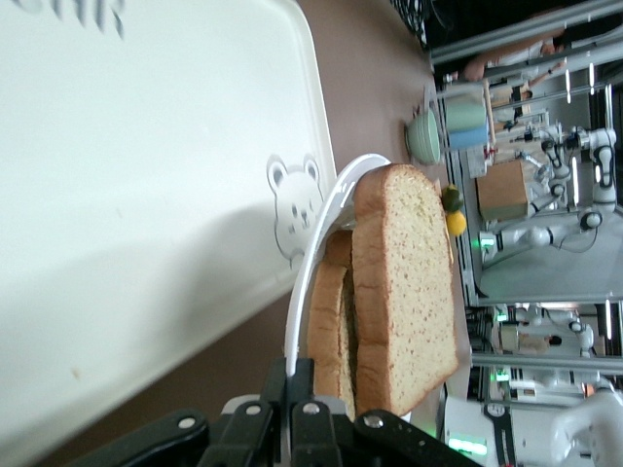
Input: How distant is point (425, 326) from point (100, 73)? Use m. No need to be exact.
Output: 0.23 metres
Input: What is the Euclidean distance between point (402, 15) and point (177, 261)? Use m. No need to be exact.
Output: 1.00 metres
Input: Let me know the depth of point (100, 73). Use m. No need to be exact.
Output: 0.20 metres
Input: Please tell me whether point (177, 261) or point (267, 161) is farther from the camera.
Output: Point (267, 161)
